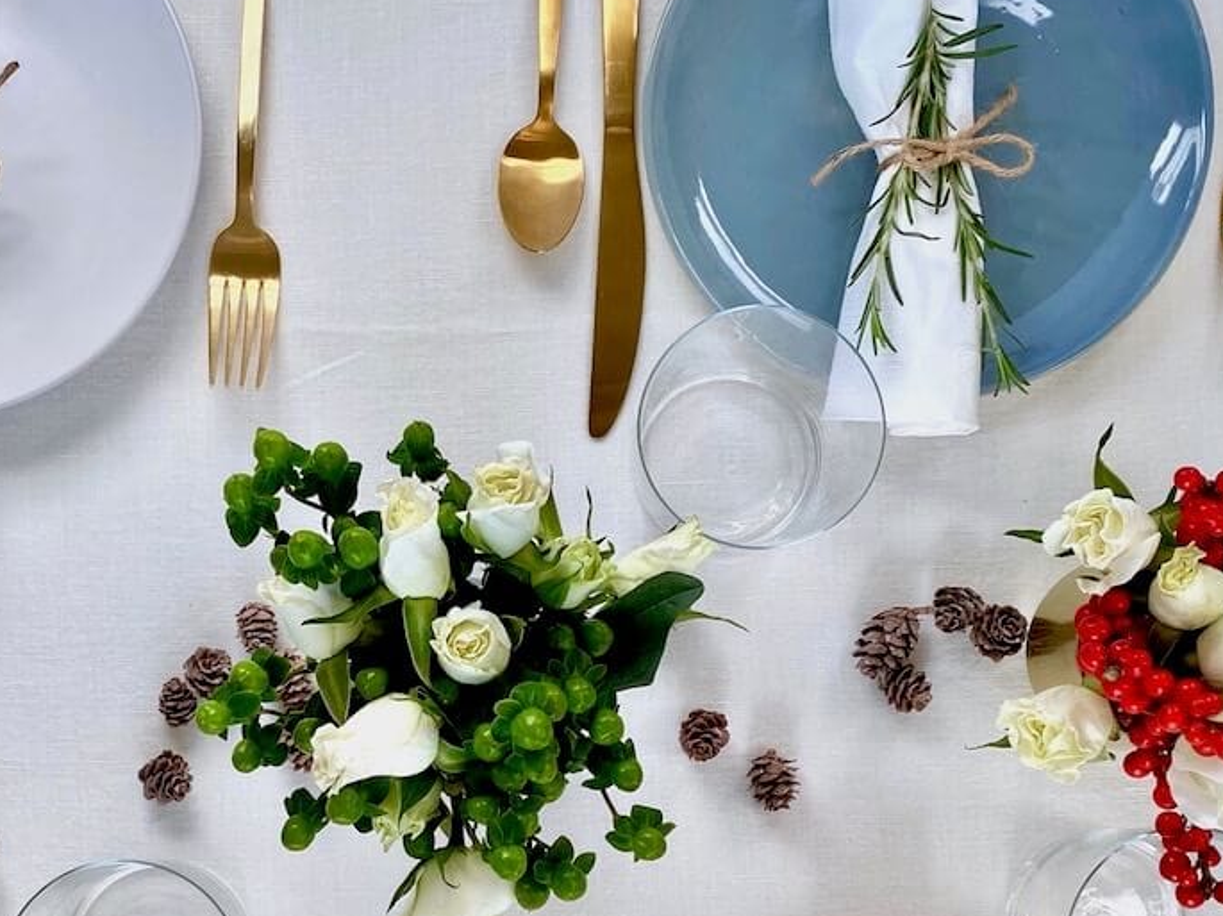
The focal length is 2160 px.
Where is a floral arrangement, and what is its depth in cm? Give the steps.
Pixel: (447, 674)
Opposite edges: (340, 447), (540, 904)
Span in the image = √((540 - 340)² + (904 - 447)²) = 499 px
Actual span ≈ 15.9 cm
Depth = focal length × actual span / span in the image = 2160 × 15.9 / 499 = 68.8 cm
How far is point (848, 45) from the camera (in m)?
0.832
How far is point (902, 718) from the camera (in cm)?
87.0
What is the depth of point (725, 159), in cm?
85.2
